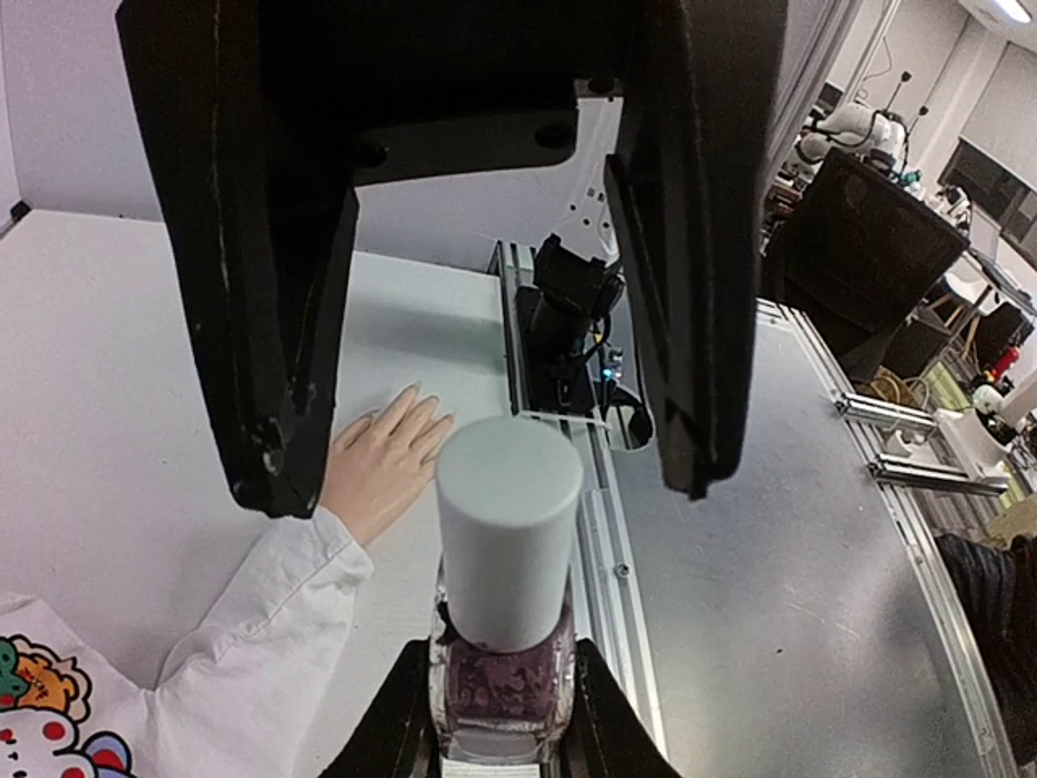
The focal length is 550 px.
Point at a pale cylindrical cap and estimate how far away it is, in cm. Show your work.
Location: (509, 477)
Opposite edges: (443, 535), (572, 535)
Apparent size = 572 − 443 = 129 px
Physical size ≈ 1.4 cm
Distance from the camera = focal length × physical size / apparent size = 550 × 1.4 / 129 = 6.0 cm
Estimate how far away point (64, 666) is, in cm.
22.8
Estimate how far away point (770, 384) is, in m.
0.718
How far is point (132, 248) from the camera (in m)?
0.572
